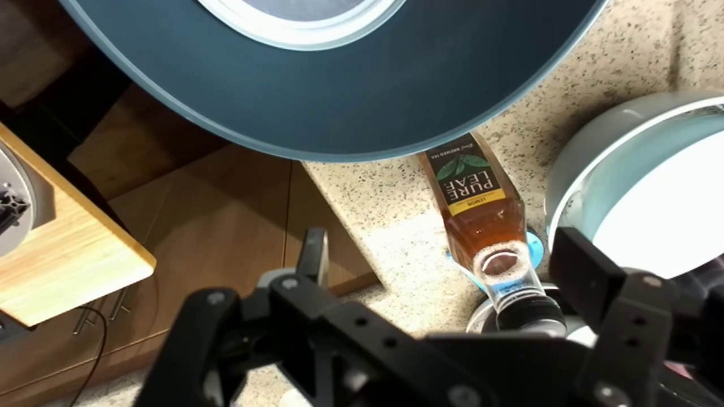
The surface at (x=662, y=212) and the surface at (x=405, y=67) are 24.5 centimetres apart.
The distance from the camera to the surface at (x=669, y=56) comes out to 38.3 centimetres.
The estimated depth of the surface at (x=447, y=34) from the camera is 29.6 centimetres.
